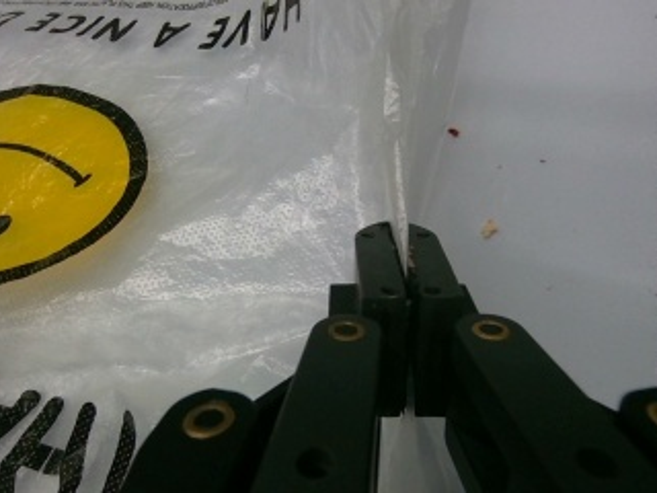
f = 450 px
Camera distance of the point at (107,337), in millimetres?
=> 145 mm.
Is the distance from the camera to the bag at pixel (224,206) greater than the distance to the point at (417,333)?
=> Yep.
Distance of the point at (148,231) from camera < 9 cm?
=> Nope.
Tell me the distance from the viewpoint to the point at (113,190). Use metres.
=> 0.177 m.
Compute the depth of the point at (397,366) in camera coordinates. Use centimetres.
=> 8.0 cm.
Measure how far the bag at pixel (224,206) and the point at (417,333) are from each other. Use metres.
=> 0.106 m.
